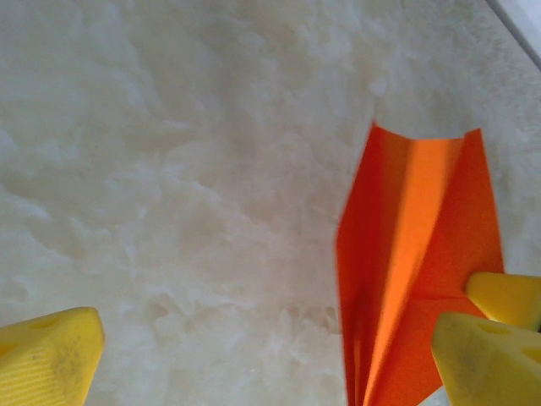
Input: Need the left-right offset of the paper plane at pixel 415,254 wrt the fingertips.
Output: right 8 centimetres
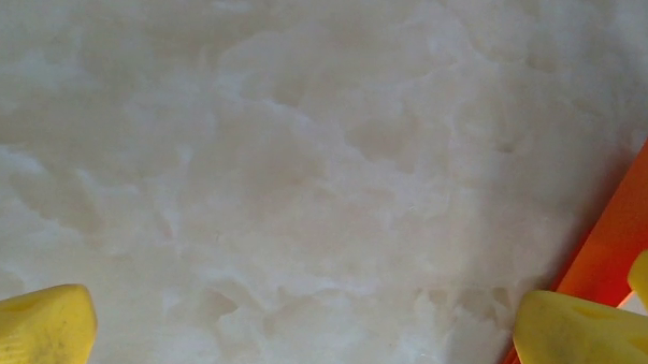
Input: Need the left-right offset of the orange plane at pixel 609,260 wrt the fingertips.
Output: right 15 centimetres
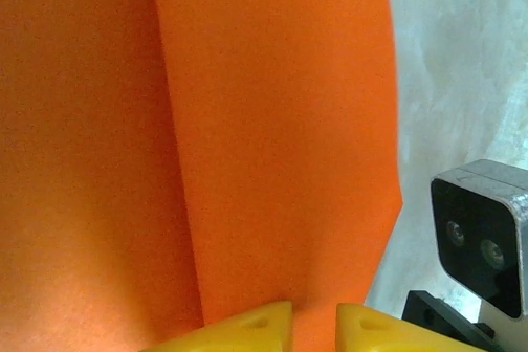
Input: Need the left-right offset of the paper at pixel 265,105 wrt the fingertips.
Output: left 1 centimetre
